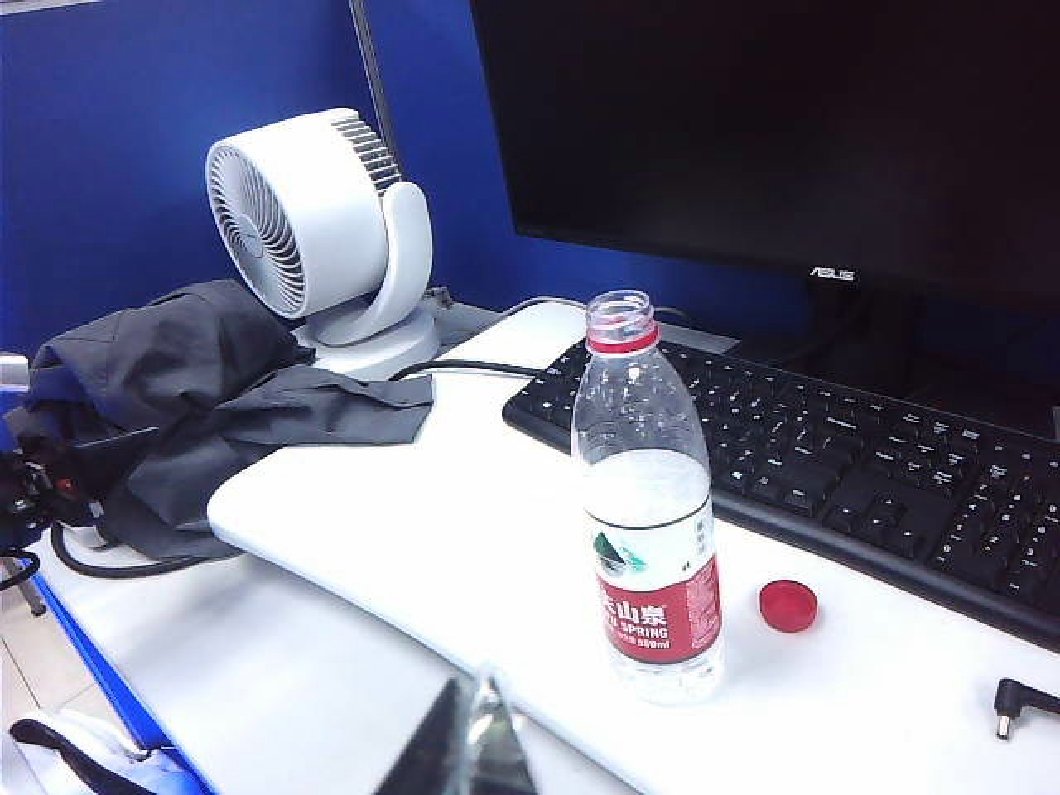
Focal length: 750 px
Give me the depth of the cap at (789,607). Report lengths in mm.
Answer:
441 mm
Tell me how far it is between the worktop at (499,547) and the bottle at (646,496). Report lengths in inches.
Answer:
8.8 in
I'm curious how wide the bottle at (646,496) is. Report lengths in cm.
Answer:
5.9 cm
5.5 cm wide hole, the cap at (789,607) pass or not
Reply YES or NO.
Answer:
YES
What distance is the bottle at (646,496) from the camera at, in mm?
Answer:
335 mm
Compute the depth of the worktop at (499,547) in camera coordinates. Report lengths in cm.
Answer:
53.7 cm
